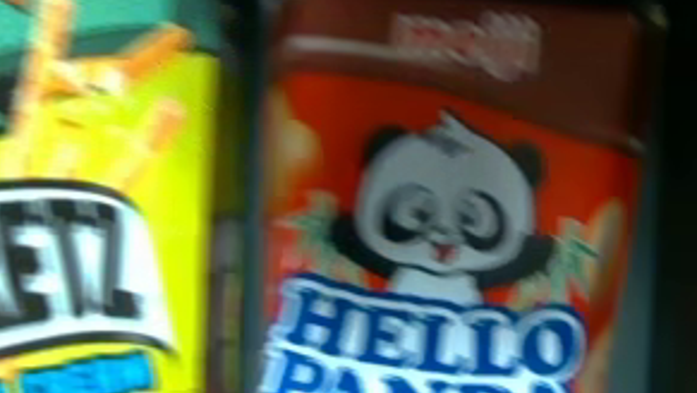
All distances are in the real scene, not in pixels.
Measured point to point, point (168,372) and point (338,154) are six centimetres apart.
From point (446,240) to point (650,70) it is five centimetres.
The estimated depth of point (650,70) from the camera is fourteen centimetres.
The range from the camera to point (70,245) is sixteen centimetres.
The camera is separated from point (338,154) by fourteen centimetres.
